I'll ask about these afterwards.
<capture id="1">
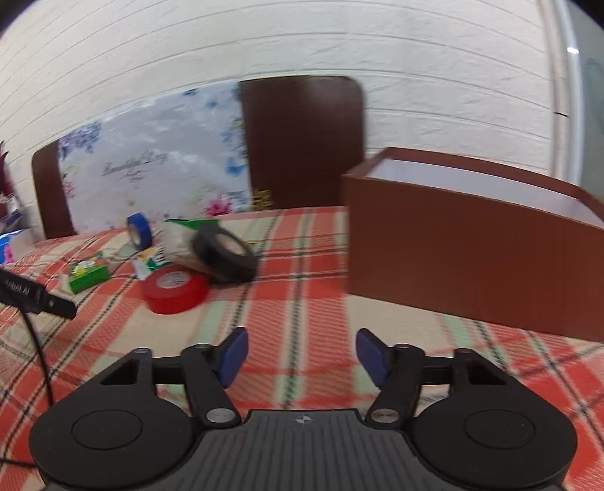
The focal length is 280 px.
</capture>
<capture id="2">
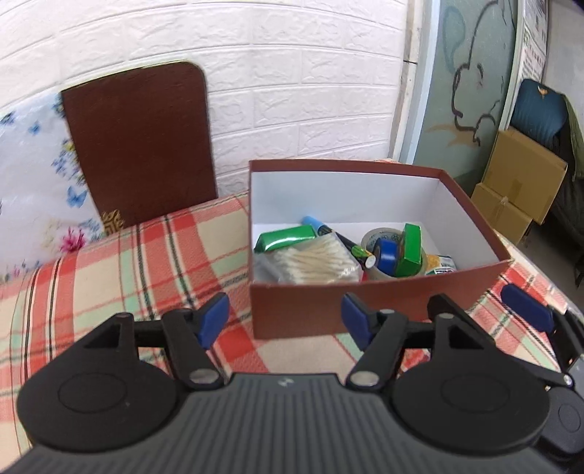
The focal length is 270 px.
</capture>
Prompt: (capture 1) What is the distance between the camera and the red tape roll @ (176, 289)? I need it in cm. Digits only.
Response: 24.3

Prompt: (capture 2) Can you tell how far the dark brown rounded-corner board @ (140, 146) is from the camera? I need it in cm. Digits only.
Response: 33.9

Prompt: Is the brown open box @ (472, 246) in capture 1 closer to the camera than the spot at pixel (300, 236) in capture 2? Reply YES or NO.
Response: YES

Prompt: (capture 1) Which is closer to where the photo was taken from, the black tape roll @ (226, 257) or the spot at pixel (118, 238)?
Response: black tape roll @ (226, 257)

